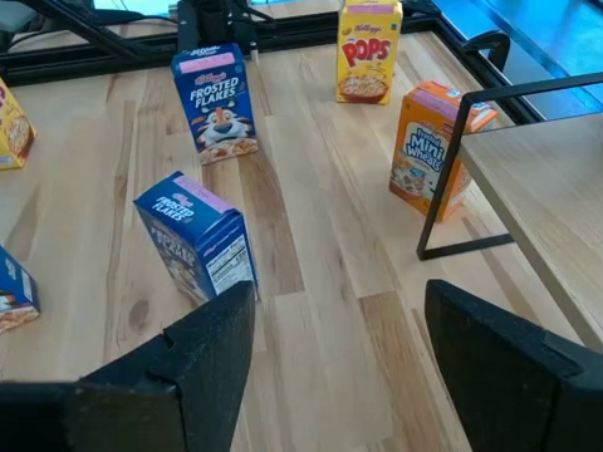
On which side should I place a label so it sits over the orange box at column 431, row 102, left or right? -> Right
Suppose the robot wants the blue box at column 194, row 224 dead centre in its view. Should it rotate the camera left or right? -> Left
